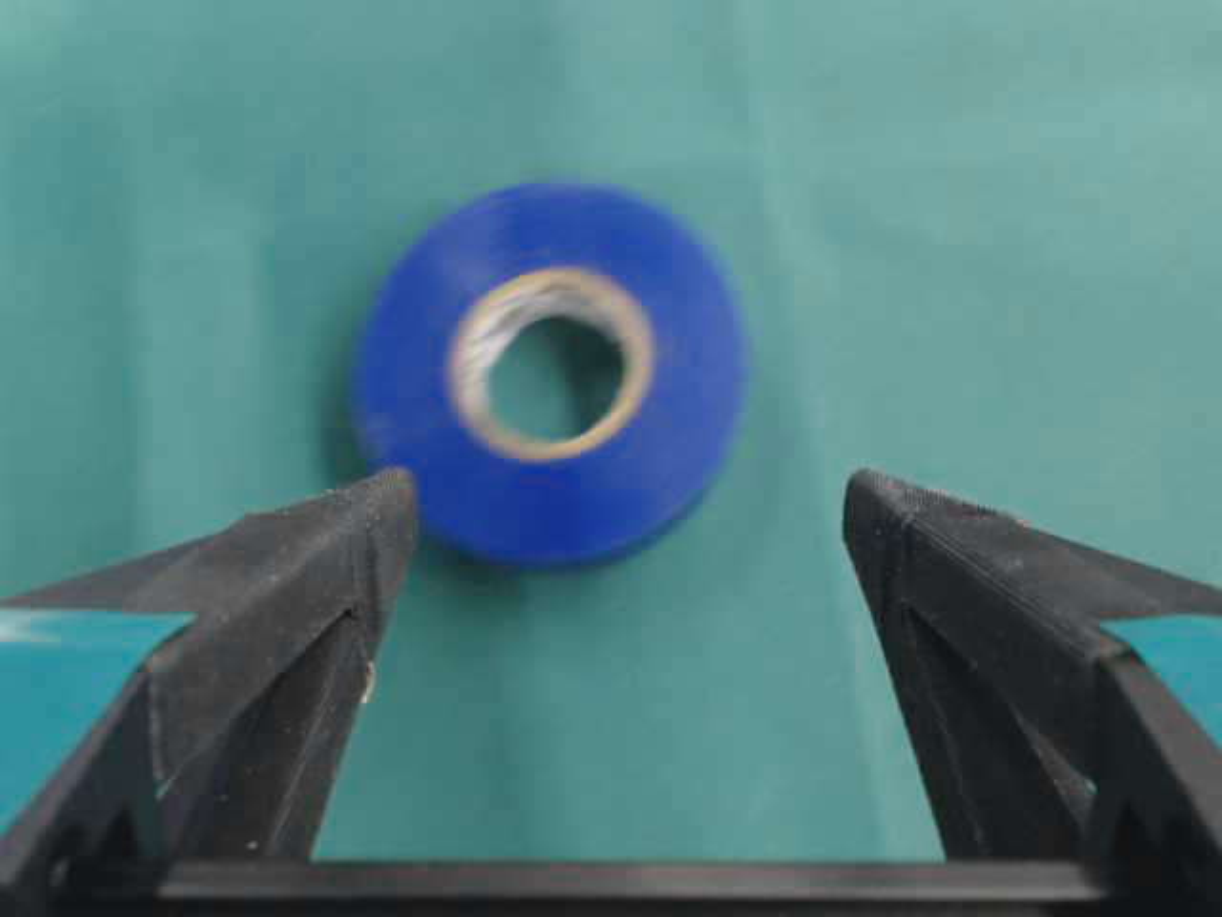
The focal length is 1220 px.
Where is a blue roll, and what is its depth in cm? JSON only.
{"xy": [531, 253], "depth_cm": 23.0}
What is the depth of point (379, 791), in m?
0.225
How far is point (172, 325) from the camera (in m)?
0.253
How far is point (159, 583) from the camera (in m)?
0.116
